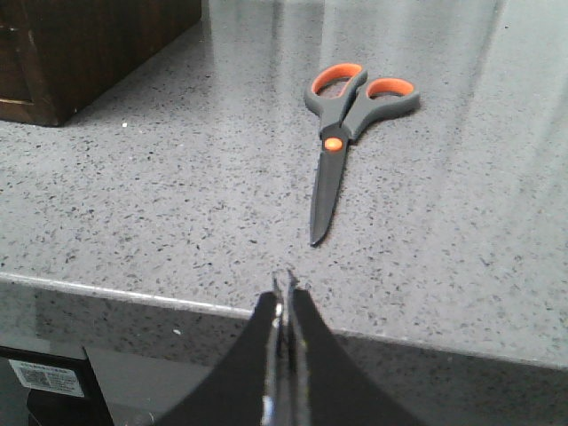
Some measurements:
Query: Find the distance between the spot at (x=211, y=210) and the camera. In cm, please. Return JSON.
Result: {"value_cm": 21.5}
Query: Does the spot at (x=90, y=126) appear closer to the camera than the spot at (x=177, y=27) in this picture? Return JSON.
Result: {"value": true}
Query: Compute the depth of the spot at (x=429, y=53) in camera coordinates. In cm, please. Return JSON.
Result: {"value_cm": 41.4}
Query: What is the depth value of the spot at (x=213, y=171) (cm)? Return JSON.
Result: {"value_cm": 24.2}
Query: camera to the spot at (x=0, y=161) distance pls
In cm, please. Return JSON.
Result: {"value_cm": 24.1}
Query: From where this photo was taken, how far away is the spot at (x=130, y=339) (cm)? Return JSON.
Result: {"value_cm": 18.5}
